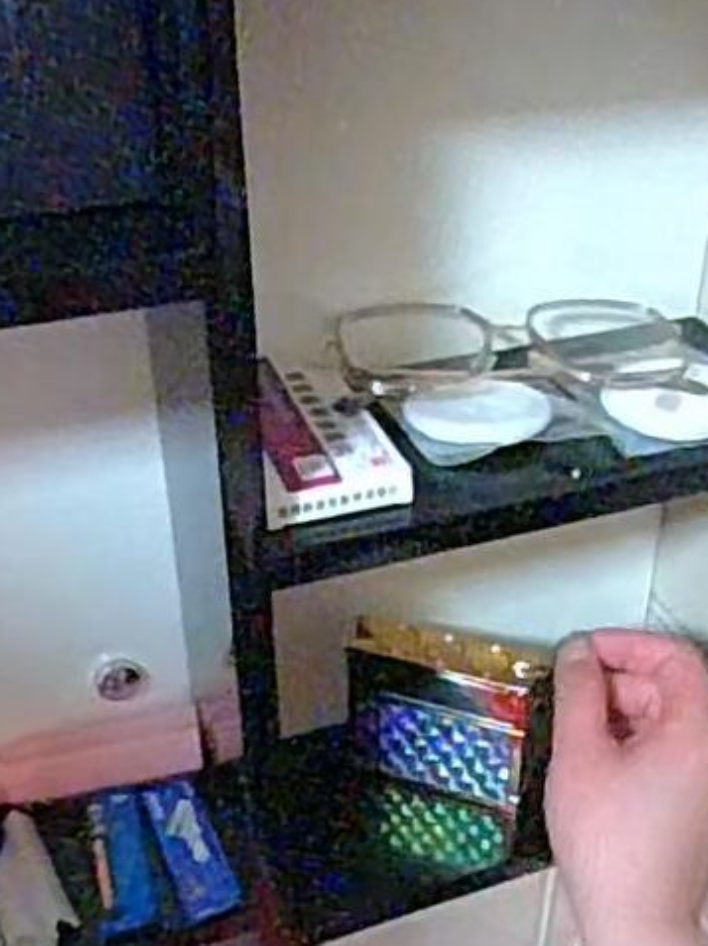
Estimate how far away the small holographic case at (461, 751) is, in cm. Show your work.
Opposite edges: (509, 638), (511, 857)
Physical span ~ 10.0 cm
Span in pixels = sqrt((511 - 509)**2 + (857 - 638)**2) = 219 px
Focal length ~ 1180 px
Depth = focal length * physical span / span in pixels = 1180 * 10.0 / 219 = 53.9 cm
